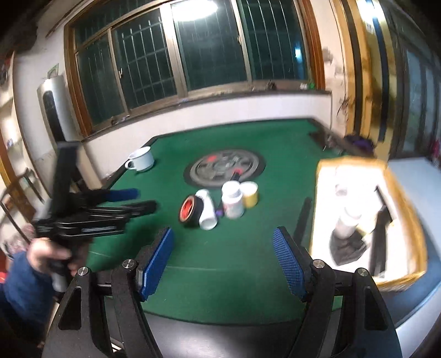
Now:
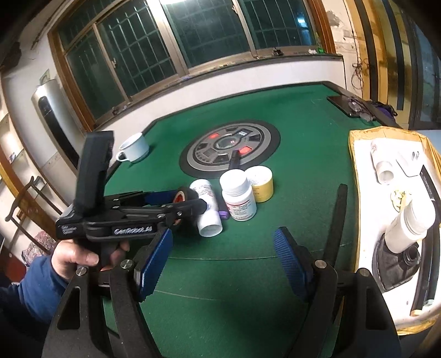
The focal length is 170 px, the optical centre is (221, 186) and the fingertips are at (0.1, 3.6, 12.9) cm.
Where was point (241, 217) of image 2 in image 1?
[232, 215]
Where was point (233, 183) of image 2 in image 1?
[230, 190]
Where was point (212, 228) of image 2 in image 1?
[208, 223]
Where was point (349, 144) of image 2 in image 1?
[317, 170]
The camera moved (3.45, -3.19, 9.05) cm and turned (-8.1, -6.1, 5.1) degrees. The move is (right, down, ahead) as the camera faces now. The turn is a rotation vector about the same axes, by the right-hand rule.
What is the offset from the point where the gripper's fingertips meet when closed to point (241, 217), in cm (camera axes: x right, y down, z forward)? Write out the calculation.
In image 1: (232, 215)
Lens distortion: small
Corrected for the turn = (232, 215) rotated by (8.1, 6.1, -5.1) degrees = (252, 189)
Disparity in y = 189 - 217 = -28 px
Pixels from centre = 189 - 186 = 3 px
Depth = (focal length * move down - pixels from centre * move ahead) / disparity = (170 * (-3.19) - 3 * 9.05) / (-28) = (-542.3 - 27.15) / (-28) = -569.45 / (-28) = 20.3 cm
Right of the camera = (x - centre x) * depth / focal length = (241 - 221) * 20.3 / 170 = 2.4 cm
Down from the camera = (y - centre y) * depth / focal length = (217 - 186) * 20.3 / 170 = 3.7 cm
From the fingertips = (right, down, depth) - fingertips = (2.4, 3.7, 20.3) - (0.1, 3.6, 12.9) = (2.3, 0.1, 7.4) cm
Between the fingers? no
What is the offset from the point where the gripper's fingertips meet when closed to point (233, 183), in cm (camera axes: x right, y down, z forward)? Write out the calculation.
In image 1: (230, 190)
Lens distortion: small
Corrected for the turn = (230, 190) rotated by (8.1, 6.1, -5.1) degrees = (248, 164)
Disparity in y = 164 - 183 = -19 px
Pixels from centre = 164 - 186 = -22 px
Depth = (focal length * move down - pixels from centre * move ahead) / disparity = (170 * (-3.19) - (-22) * 9.05) / (-19) = (-542.3 - (-199.1)) / (-19) = -343.2 / (-19) = 18.1 cm
Right of the camera = (x - centre x) * depth / focal length = (233 - 221) * 18.1 / 170 = 1.3 cm
Down from the camera = (y - centre y) * depth / focal length = (183 - 186) * 18.1 / 170 = -0.3 cm
From the fingertips = (right, down, depth) - fingertips = (1.3, -0.3, 18.1) - (0.1, 3.6, 12.9) = (1.2, -3.9, 5.2) cm
Between the fingers? no
